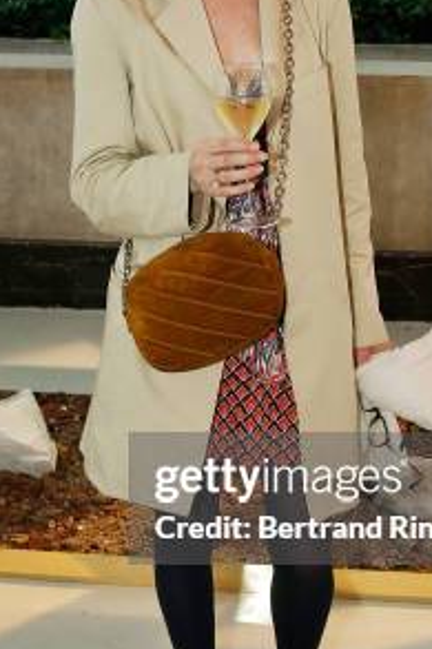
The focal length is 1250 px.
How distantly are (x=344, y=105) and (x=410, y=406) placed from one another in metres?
0.49

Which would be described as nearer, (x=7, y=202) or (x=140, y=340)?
(x=140, y=340)

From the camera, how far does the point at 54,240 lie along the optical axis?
517 centimetres

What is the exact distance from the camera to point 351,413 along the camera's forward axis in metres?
1.99

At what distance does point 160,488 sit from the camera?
1.93m

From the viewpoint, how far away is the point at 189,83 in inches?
72.3

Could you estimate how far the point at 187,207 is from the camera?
173cm

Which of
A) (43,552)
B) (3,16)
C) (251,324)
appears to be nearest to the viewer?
(251,324)

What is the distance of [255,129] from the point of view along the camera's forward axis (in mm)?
1685

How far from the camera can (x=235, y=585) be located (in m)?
2.89

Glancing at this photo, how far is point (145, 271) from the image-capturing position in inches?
70.6

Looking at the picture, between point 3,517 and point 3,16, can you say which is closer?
point 3,517

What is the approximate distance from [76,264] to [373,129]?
1.32 meters

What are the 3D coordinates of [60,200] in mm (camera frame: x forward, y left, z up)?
(5137, 637, 511)

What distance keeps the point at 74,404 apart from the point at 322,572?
2085mm

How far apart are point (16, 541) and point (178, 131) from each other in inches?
60.7

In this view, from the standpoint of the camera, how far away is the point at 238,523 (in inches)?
127

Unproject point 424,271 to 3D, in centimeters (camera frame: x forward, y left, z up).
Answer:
(495, -83, 21)

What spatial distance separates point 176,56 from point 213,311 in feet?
1.27

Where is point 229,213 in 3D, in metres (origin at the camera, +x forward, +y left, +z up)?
(1.86, -0.02, 0.16)

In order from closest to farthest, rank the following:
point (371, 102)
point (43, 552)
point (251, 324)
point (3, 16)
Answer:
point (251, 324)
point (43, 552)
point (371, 102)
point (3, 16)

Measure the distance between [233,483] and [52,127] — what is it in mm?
2184

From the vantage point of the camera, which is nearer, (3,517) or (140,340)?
(140,340)
